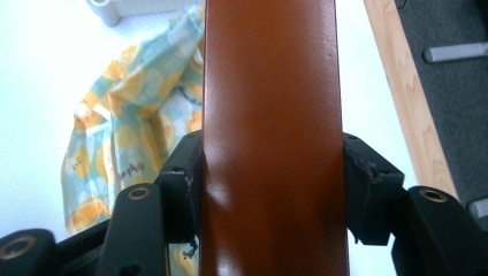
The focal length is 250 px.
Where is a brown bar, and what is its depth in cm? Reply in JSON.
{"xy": [273, 215], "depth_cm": 7.4}
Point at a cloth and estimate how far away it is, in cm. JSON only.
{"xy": [137, 112], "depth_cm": 22.9}
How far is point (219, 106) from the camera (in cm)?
7.9
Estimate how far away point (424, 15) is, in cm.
123.9
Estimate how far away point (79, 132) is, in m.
0.24
